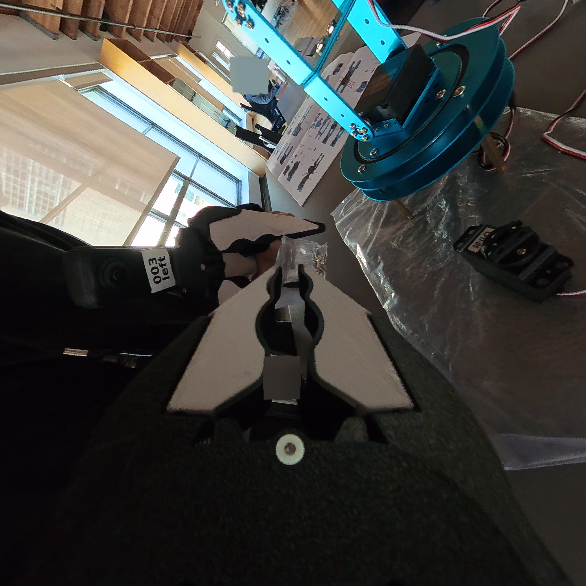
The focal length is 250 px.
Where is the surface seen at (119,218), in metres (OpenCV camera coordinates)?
(-1.539, -0.666, 2.184)

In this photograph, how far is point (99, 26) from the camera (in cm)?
391.8

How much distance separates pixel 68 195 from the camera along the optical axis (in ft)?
6.53

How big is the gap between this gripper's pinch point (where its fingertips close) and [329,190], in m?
0.28

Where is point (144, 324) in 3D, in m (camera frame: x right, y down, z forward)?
(-0.160, 0.034, 0.265)

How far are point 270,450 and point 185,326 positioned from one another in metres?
0.27

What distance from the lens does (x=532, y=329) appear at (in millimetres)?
140

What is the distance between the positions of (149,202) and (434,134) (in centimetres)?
281.2

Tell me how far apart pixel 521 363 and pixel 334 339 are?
5.07 inches

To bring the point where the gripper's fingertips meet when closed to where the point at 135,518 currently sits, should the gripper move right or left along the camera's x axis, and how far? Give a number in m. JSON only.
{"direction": "left", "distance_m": 0.026}

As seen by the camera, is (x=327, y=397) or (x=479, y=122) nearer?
(x=327, y=397)

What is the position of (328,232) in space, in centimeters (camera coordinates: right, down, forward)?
(5.0, -8.5, 34.6)

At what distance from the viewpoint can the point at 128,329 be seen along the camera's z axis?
251mm

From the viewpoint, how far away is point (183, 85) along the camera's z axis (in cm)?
445.4

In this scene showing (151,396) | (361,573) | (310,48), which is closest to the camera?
(361,573)

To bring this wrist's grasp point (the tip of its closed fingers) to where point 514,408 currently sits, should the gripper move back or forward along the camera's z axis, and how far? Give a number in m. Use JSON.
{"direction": "back", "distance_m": 0.018}

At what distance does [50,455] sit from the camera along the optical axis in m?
0.18

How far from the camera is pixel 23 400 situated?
0.592 feet

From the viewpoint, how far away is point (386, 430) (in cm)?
5.8

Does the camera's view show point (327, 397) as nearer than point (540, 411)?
Yes

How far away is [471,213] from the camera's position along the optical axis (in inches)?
7.58

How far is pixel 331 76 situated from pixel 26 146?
2.65 m

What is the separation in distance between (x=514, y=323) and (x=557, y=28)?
243 mm

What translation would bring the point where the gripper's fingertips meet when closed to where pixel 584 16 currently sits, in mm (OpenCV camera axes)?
(215, -188, 28)

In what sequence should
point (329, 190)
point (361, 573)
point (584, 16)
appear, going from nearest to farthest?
point (361, 573)
point (584, 16)
point (329, 190)

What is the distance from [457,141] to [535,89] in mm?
102

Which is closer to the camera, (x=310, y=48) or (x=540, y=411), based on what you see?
(x=540, y=411)
